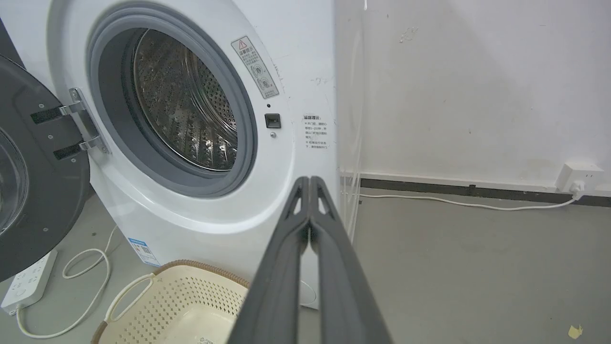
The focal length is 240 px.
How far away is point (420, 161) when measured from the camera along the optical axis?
0.830 meters

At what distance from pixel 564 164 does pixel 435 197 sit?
394 mm

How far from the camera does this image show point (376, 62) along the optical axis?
0.713 m

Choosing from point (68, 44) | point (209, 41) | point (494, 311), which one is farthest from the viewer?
point (494, 311)

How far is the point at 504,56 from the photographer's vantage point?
2.001 ft

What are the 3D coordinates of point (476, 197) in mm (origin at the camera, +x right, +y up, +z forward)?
(618, -99, 817)

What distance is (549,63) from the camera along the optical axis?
588mm

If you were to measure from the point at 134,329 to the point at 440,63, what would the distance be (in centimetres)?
102.2

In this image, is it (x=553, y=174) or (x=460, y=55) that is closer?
(x=460, y=55)

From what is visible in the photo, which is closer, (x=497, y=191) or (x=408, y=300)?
(x=408, y=300)

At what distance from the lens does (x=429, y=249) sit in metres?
0.683

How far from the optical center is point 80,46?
0.383 meters

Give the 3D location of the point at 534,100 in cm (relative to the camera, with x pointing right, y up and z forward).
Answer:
(66.4, 19.8, 64.0)

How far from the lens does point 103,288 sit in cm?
68.5

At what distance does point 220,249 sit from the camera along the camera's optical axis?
0.530 m

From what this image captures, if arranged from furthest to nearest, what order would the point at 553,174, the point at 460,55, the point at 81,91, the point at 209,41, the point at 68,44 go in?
the point at 553,174 → the point at 460,55 → the point at 81,91 → the point at 68,44 → the point at 209,41

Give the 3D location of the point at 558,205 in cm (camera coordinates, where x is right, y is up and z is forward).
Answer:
(85.0, -11.9, 73.6)

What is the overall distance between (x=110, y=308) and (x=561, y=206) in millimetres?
1287

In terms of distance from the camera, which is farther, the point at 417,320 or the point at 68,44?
the point at 417,320

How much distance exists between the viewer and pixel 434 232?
72.7 centimetres

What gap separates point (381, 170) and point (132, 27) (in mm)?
813

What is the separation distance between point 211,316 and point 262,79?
1.937 feet

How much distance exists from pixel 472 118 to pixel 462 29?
0.846ft
